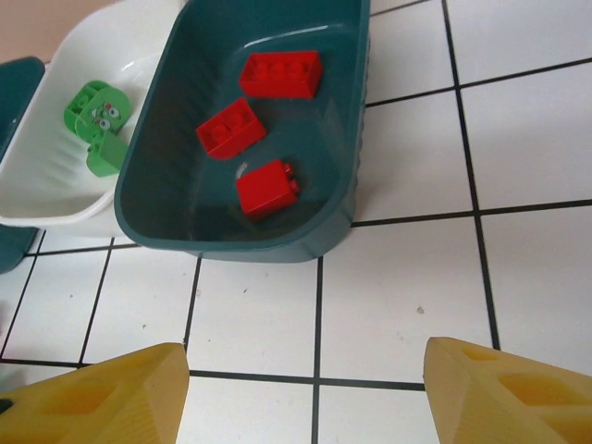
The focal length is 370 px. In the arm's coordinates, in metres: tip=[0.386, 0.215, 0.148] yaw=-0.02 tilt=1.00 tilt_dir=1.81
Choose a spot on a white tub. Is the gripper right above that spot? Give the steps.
White tub: at (46, 185)
Spot straight below the gripper: (390, 390)
Error right in the picture: about -0.304 m
Error up in the picture: about 0.191 m
Picture right, in the arm's axes = (cos(yaw), sin(yaw)) = (cos(-0.02), sin(-0.02)) = (1.000, -0.020)
Picture up, in the arm's axes = (-sin(yaw), cos(yaw)) = (0.020, 1.000)
Move = error right * picture right + error up * picture up = -0.304 * (1.000, -0.020) + 0.191 * (0.020, 1.000) = (-0.300, 0.197) m
Goal = tip + move = (0.386, 0.215) + (-0.300, 0.197) = (0.086, 0.412) m
Length of the move = sqrt((-0.300)^2 + 0.197^2) = 0.359 m
Lined up (within 0.02 m)? 0.359 >= 0.02, so no
